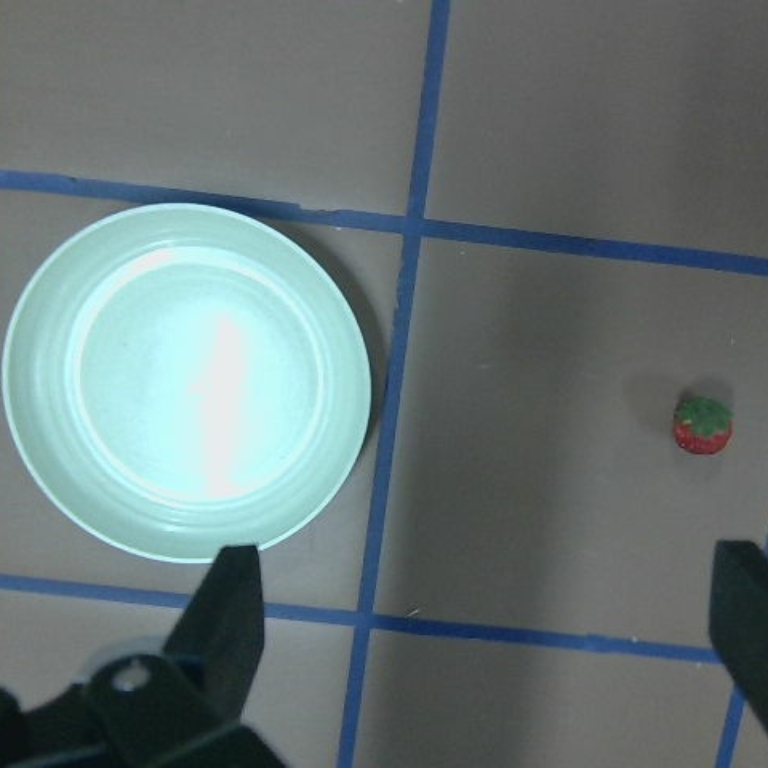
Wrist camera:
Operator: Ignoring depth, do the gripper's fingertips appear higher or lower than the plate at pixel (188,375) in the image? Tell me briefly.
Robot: In the image, the gripper's fingertips appear lower than the plate at pixel (188,375).
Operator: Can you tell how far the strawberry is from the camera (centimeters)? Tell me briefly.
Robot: Close to 41 cm.
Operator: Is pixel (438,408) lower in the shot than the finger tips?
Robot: No.
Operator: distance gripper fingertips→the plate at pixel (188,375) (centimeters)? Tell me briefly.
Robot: Around 31 cm, I'd say.
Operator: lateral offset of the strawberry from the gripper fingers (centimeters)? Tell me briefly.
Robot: About 13 cm to the right.
